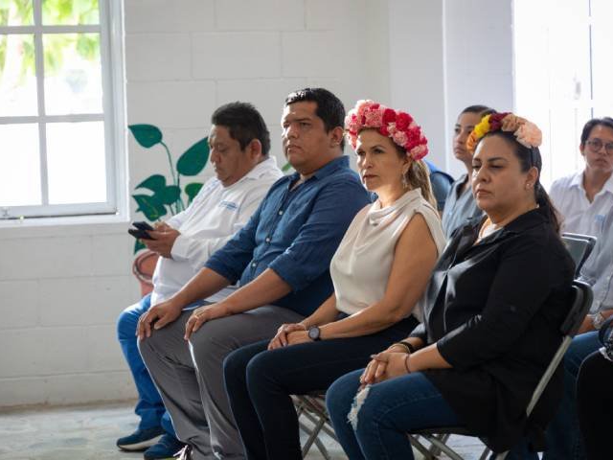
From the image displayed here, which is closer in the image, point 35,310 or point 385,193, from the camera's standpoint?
point 385,193

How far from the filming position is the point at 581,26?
388 inches

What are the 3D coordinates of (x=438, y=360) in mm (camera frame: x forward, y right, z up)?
(5256, 324, -322)

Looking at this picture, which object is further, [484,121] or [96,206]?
[96,206]

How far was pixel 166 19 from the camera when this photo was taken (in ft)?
33.9

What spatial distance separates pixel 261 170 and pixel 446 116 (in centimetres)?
206

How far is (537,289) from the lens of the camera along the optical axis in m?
5.06

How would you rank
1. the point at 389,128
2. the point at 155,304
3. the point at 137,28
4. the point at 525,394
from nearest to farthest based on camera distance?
1. the point at 525,394
2. the point at 389,128
3. the point at 155,304
4. the point at 137,28

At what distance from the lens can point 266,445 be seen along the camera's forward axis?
6257 millimetres

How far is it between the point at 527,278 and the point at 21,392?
5834 millimetres

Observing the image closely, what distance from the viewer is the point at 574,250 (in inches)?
253

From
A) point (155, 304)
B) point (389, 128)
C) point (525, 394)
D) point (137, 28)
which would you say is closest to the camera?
point (525, 394)

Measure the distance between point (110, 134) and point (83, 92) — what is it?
25cm

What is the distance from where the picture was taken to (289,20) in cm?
1047

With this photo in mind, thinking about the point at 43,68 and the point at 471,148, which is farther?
the point at 43,68

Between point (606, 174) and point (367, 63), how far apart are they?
7.63 feet

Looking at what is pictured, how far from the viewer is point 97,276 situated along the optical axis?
1050 centimetres

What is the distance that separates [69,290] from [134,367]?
1774 millimetres

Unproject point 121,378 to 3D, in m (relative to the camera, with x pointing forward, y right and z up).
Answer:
(10.64, -0.92, -0.74)

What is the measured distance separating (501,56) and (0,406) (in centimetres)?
298

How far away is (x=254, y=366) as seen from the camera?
6156mm

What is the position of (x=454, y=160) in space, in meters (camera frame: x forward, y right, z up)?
(10.17, 0.70, 0.33)

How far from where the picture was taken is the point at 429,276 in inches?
238
